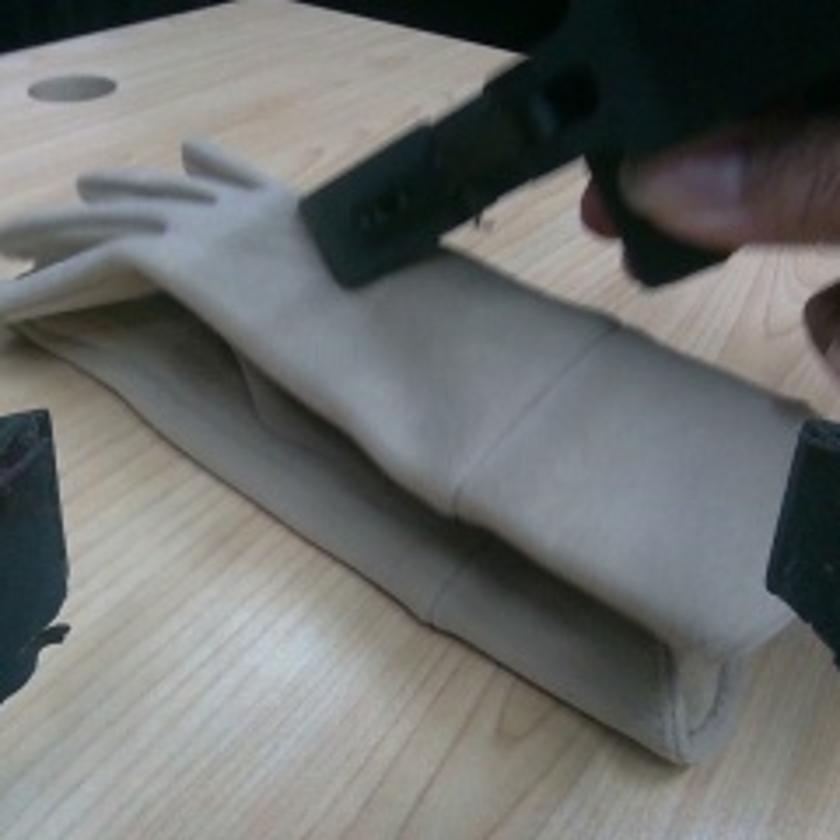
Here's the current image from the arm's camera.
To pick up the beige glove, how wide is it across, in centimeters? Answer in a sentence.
The breadth of the beige glove is about 7.6 centimetres.
